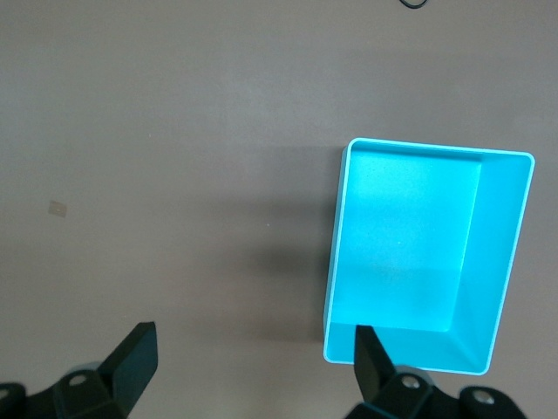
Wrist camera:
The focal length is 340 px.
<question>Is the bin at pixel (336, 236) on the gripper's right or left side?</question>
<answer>right</answer>
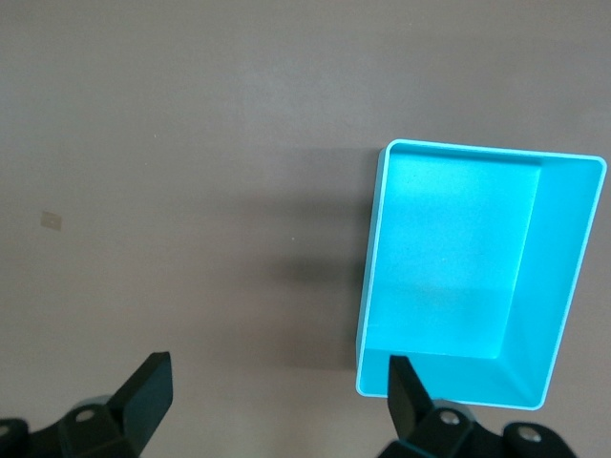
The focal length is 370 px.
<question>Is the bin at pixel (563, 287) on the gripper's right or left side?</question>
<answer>right</answer>
